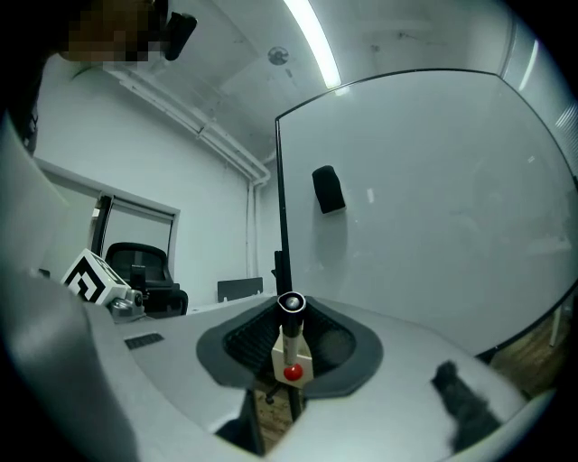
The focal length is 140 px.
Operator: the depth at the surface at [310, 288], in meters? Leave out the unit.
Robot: 0.292
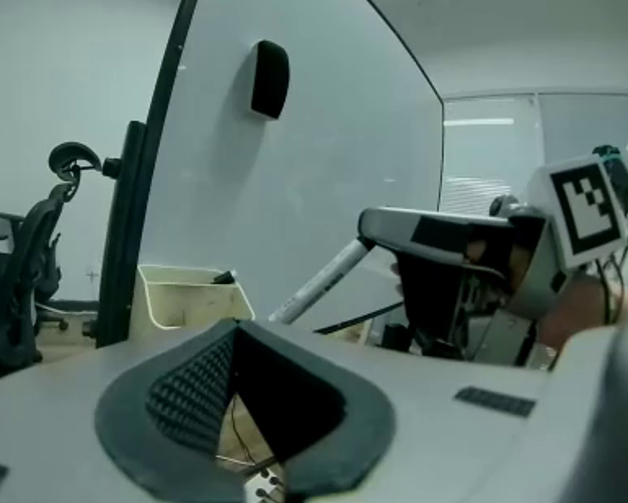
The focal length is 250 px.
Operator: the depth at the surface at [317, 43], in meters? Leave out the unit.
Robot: 0.380
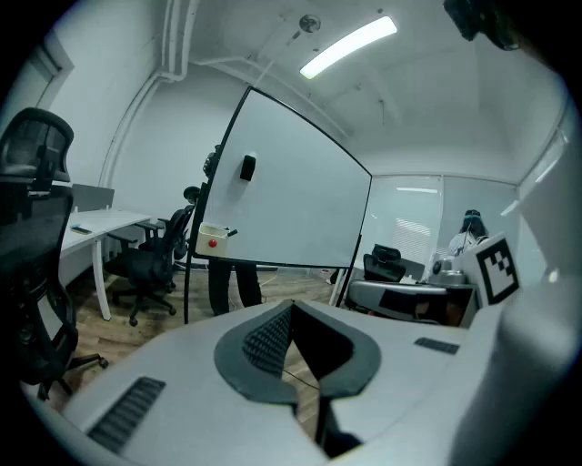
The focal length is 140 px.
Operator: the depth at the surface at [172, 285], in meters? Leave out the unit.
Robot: 1.306
